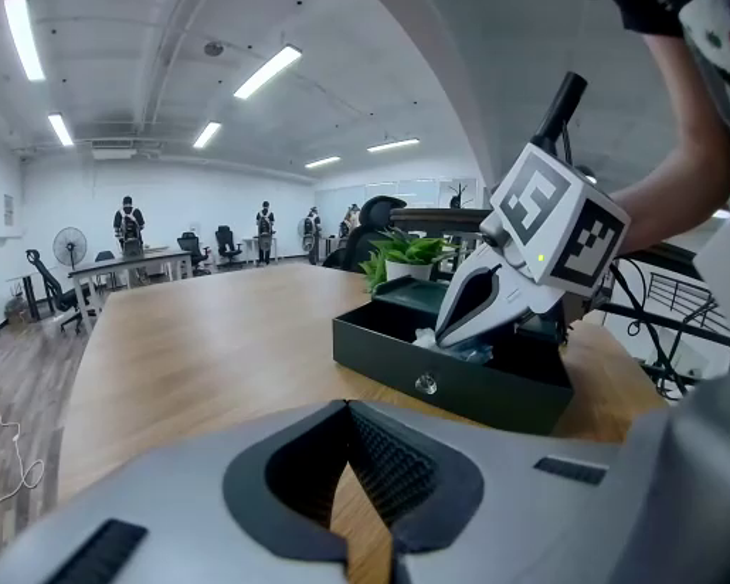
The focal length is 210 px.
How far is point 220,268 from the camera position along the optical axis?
4707 millimetres

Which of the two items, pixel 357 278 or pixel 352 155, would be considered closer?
pixel 357 278

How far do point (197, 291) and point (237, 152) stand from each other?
5912 millimetres

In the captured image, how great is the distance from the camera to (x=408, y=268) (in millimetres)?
439

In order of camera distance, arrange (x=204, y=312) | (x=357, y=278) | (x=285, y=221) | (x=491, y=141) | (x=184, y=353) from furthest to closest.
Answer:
(x=285, y=221), (x=491, y=141), (x=357, y=278), (x=204, y=312), (x=184, y=353)

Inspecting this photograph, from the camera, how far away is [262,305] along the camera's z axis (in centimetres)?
44.5

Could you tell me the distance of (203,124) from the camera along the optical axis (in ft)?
10.272

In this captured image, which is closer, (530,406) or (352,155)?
(530,406)

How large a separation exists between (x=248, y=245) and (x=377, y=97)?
465.7cm

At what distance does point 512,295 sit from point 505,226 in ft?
0.185

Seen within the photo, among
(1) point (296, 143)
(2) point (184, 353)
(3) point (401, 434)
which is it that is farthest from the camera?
(1) point (296, 143)

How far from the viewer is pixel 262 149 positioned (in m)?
4.825

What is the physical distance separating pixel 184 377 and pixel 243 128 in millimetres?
5817

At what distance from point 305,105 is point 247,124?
143.2cm

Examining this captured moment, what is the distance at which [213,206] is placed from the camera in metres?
4.366

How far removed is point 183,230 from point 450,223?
5596 mm

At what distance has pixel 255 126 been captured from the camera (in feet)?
12.522

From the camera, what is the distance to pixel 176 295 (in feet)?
1.519

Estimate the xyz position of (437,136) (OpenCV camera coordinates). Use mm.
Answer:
(1804, -3775, 4459)

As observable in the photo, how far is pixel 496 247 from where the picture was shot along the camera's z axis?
169 millimetres

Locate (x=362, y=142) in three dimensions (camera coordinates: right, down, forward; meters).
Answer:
(-0.027, -3.769, 4.759)

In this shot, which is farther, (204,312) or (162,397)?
(204,312)

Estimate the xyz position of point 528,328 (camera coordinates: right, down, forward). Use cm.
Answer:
(18.7, 4.1, 21.3)
